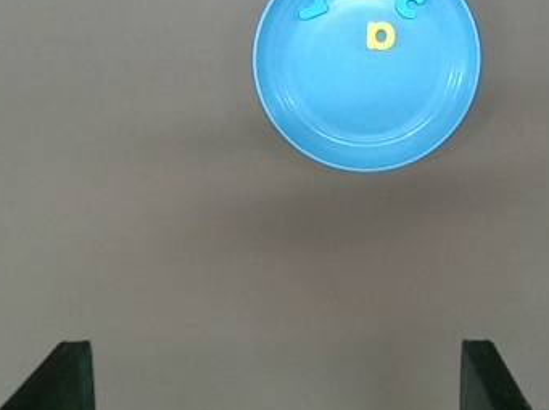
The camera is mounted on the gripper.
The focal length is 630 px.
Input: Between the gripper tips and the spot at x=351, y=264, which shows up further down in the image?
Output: The gripper tips.
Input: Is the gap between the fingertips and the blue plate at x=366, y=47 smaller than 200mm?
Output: No.
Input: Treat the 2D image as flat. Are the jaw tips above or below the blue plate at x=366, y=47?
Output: Below.
